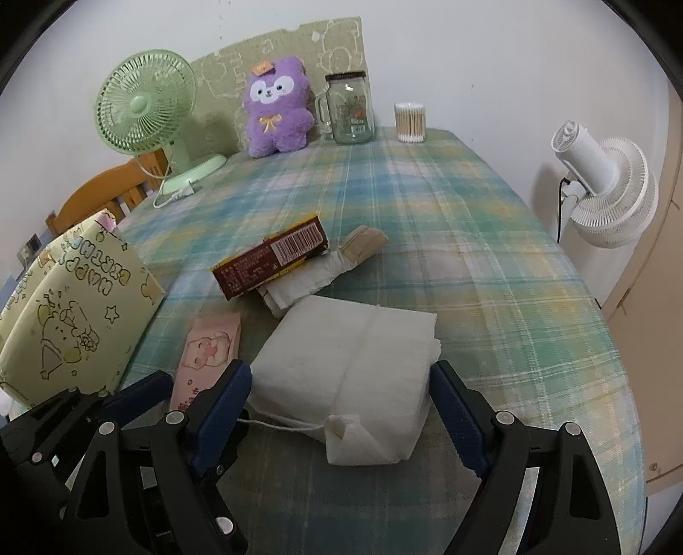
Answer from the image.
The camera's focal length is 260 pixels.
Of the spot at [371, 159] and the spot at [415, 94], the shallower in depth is the spot at [371, 159].
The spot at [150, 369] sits 0.150 meters from the camera.
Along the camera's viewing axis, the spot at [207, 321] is 0.167 meters out.
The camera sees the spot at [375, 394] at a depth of 0.098 meters.
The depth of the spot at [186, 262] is 0.236 meters.
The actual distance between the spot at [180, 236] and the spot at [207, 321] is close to 0.179 meters.
